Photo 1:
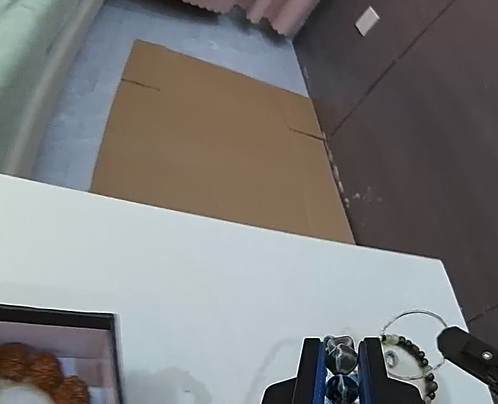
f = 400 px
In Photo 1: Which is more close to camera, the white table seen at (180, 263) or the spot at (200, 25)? white table seen at (180, 263)
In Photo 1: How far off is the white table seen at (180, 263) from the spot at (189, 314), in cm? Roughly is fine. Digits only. 4
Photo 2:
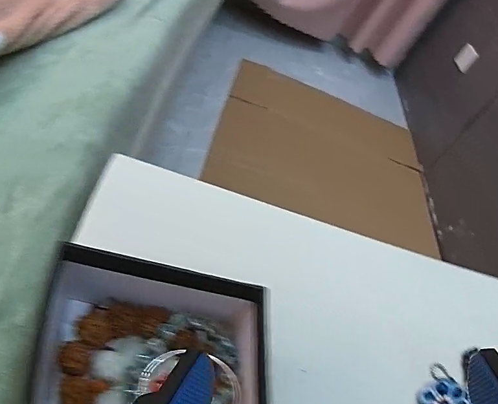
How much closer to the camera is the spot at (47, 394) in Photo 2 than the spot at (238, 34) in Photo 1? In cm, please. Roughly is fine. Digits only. 133
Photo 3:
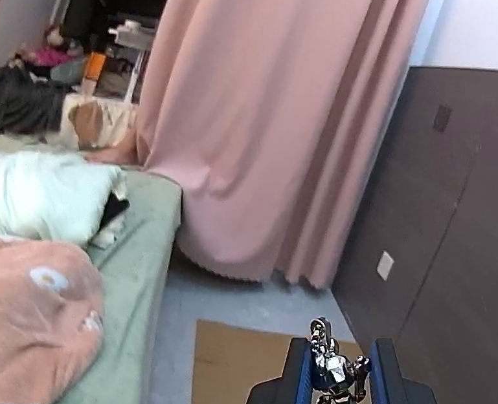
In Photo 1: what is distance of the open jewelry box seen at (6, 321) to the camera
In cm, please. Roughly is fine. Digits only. 14
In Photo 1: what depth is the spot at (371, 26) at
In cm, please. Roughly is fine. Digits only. 116
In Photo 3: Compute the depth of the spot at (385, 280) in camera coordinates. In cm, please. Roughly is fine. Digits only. 141
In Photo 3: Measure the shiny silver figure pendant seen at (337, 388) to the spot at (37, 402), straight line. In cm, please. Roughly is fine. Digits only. 45
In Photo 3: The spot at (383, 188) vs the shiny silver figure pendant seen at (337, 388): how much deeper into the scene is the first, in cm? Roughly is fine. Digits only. 150
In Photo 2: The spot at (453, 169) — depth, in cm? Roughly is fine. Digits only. 105
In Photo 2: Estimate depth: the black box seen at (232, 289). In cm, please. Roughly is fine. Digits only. 19
